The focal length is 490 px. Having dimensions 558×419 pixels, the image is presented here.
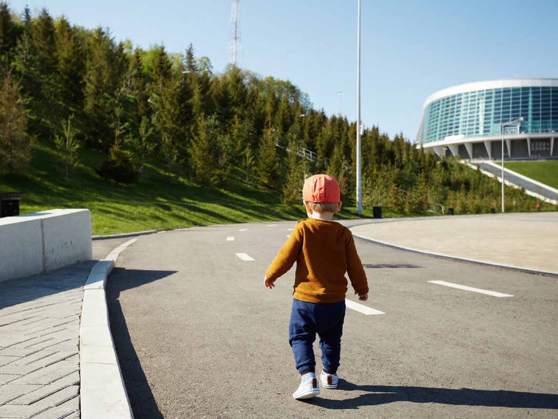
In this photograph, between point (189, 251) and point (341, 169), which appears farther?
point (341, 169)

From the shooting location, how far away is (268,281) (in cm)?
381

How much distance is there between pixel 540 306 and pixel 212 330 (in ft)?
14.5

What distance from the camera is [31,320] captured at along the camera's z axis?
17.1 feet

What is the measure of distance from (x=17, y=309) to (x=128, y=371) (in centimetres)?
240

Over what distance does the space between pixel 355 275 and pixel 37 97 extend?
46244 mm

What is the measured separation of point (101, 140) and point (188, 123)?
11.3 metres

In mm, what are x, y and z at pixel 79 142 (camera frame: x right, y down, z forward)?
(-16486, -5520, 40662)

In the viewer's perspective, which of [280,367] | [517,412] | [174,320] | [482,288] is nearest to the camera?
[517,412]

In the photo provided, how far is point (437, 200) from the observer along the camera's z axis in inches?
2596

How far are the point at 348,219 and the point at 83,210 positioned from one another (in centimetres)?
3279

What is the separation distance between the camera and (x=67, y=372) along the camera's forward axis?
144 inches

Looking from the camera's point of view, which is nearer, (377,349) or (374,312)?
(377,349)

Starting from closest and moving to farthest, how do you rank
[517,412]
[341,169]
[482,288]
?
1. [517,412]
2. [482,288]
3. [341,169]

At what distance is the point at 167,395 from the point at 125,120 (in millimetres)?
57804

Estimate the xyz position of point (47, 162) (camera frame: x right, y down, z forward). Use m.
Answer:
(-17.09, -3.46, 36.35)

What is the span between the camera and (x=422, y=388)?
11.9 ft

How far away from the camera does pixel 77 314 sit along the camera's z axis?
5.50 meters

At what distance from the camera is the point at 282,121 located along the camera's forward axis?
259 ft

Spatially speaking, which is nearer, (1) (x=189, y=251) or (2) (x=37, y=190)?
(1) (x=189, y=251)

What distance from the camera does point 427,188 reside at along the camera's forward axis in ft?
224

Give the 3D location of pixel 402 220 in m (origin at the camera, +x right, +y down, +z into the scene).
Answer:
(9.02, 0.82, 35.73)

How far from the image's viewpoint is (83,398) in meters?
3.16
